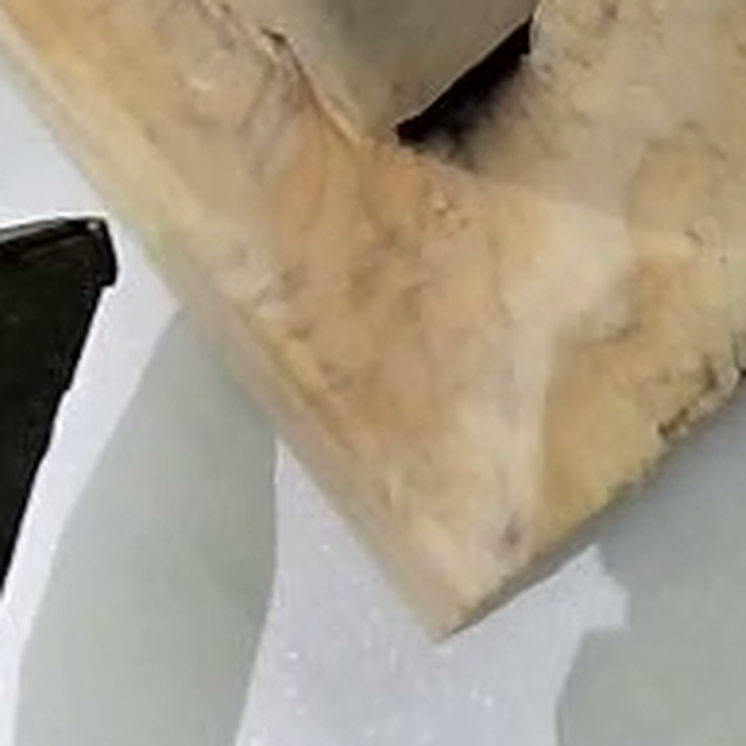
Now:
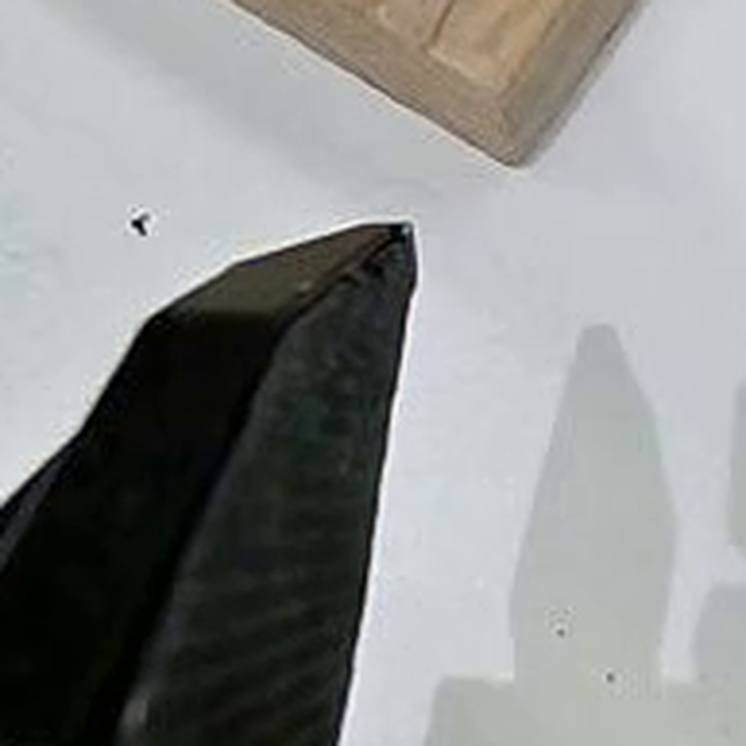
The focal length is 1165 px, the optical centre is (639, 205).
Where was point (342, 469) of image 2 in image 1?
on the gripper
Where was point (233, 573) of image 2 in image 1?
on the gripper
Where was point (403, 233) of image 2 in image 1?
on the gripper
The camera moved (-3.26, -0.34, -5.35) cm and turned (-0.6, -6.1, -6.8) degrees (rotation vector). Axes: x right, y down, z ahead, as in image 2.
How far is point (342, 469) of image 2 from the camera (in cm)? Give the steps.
Match in image 1: it moves with the camera, so can't triangulate
Depth ≈ 8.2 cm
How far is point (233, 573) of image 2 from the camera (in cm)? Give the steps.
Match in image 1: it moves with the camera, so can't triangulate
Depth ≈ 6.3 cm
